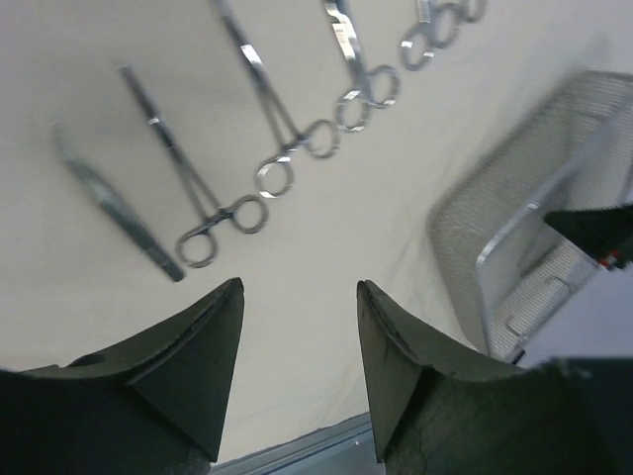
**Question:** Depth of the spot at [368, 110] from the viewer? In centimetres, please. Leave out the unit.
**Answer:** 26.5

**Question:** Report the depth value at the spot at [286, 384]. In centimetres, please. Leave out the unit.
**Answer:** 38.6

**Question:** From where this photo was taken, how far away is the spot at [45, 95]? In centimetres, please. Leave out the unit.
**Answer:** 16.3

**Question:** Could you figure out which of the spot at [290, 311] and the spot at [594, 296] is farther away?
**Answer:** spot at [594, 296]

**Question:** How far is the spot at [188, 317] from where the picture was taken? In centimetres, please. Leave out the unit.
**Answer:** 10.2

